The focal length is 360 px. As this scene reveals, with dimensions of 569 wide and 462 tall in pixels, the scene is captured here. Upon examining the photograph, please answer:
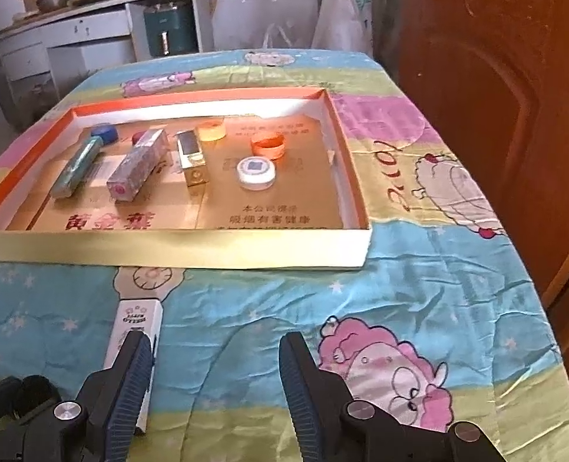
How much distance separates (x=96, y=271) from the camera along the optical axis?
0.218 m

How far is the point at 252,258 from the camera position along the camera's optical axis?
216 mm

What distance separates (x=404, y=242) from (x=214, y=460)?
0.183 metres

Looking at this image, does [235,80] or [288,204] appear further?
[235,80]

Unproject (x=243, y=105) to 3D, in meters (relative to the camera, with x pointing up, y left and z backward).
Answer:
(0.137, 0.041, -0.376)

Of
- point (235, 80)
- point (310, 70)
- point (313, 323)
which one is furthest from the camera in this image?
point (310, 70)

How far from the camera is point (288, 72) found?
1.716ft

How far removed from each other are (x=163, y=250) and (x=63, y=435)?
0.159m

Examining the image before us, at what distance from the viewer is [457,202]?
28.3cm

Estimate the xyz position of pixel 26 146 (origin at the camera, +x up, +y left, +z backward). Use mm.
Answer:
(112, 318, -364)

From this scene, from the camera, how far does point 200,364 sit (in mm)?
174

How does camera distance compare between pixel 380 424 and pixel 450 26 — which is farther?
pixel 450 26

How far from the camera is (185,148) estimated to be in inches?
11.31

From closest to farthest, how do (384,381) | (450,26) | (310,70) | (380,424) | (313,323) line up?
(380,424), (384,381), (313,323), (310,70), (450,26)

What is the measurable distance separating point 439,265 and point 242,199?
15.0cm

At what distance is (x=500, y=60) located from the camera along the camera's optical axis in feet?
1.761

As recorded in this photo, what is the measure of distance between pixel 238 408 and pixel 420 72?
3.247 ft

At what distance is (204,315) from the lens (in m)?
0.197

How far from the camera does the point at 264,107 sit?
37.8 cm

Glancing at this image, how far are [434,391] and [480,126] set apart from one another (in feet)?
2.170

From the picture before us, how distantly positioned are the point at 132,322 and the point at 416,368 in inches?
6.10

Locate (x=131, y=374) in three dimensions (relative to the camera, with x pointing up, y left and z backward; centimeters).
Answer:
(-4.0, 4.2, -8.9)

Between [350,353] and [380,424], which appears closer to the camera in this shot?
[380,424]
